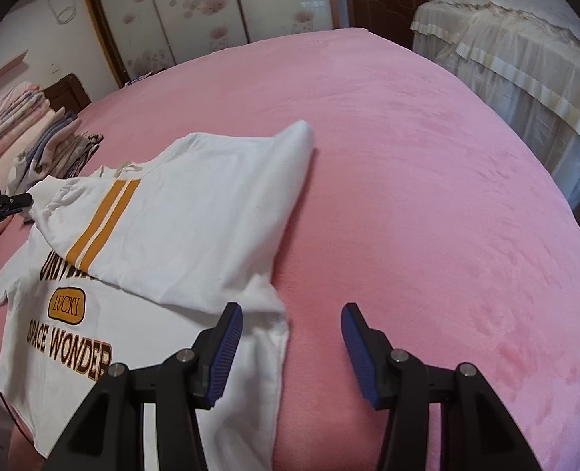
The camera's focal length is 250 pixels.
Prompt: What's the range from the camera to point (192,376)?
Response: 0.065 m

Prompt: what depth is the pink bed at pixel (431,177) at
Response: 0.194 m

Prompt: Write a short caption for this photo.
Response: A robot gripper reaches toward a white printed top on a pink bed.

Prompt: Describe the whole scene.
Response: A white long-sleeved top with dark lettering and two orange-brown stripes lies partly folded on a bed with a pink cover. Black gripper fingers reach in from the bottom of the view, and another dark gripper seems to hold the fabric at the left edge. Folded fabrics are stacked at the far left, and sheer, pale ruffled fabric hangs at the upper right.

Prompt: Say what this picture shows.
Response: Black gripper fingers are in front of a partly folded white top with brown and orange lettering, lying on a pink-covered bed.

Prompt: Work out how far point (302,315) is from the camera's viewpoint.
Response: 0.148 m

